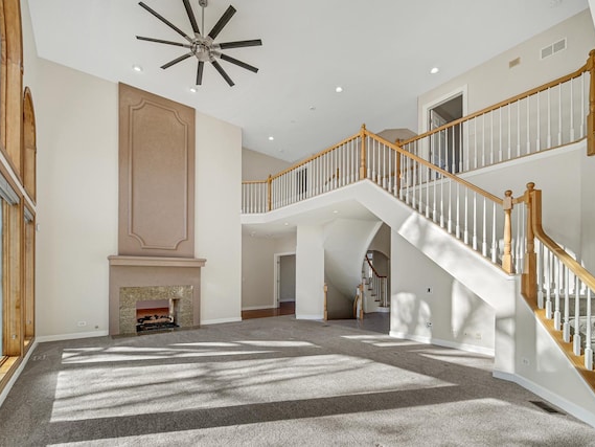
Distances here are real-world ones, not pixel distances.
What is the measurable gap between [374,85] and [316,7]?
2.54 m

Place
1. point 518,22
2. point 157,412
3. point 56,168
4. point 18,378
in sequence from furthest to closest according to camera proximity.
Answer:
point 56,168
point 518,22
point 18,378
point 157,412

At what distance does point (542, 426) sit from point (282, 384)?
2326mm

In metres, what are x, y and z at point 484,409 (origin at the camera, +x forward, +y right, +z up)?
(3.07, 1.66, -1.65)

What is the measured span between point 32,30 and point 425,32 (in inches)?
249

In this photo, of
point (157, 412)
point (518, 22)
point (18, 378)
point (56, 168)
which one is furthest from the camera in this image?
point (56, 168)

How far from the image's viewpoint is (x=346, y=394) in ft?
11.3

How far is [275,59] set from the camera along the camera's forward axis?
248 inches

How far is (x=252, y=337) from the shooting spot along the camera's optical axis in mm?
6449

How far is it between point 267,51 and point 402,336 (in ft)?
18.8

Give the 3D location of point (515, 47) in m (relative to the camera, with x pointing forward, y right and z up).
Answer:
(5.89, 3.71, 2.99)

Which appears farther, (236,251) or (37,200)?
(236,251)

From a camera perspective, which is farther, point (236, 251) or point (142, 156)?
point (236, 251)

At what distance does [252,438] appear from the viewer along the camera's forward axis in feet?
8.37

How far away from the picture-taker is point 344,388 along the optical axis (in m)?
3.59

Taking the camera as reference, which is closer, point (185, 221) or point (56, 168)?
point (56, 168)

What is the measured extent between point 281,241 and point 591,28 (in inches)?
365

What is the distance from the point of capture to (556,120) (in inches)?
200

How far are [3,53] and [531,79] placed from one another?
758 cm

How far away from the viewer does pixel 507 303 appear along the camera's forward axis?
12.7 ft

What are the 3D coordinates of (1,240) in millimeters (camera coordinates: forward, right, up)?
(4010, -3412, -193)

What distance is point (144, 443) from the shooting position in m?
2.48

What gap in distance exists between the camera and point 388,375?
4054mm
